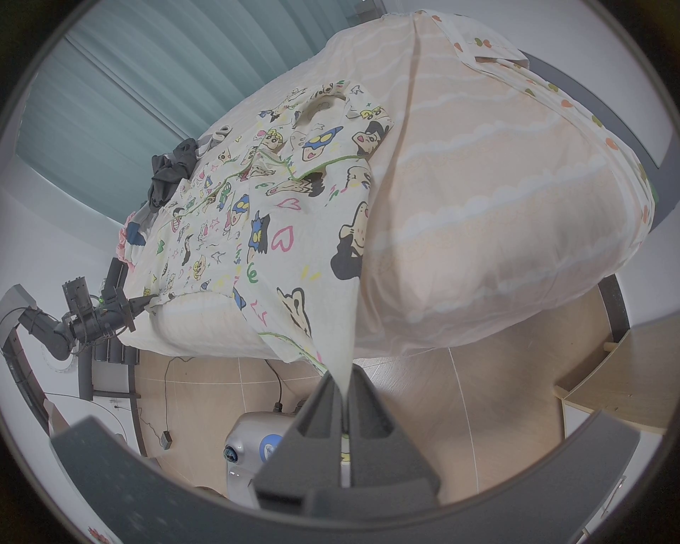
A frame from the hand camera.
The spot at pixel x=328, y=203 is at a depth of 12.4 cm.
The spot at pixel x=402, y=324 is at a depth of 15.4 cm.
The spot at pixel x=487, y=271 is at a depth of 11.4 cm.
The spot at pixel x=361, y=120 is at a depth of 17.3 cm.
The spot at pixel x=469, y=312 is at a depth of 13.5 cm.
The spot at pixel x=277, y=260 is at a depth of 11.8 cm.
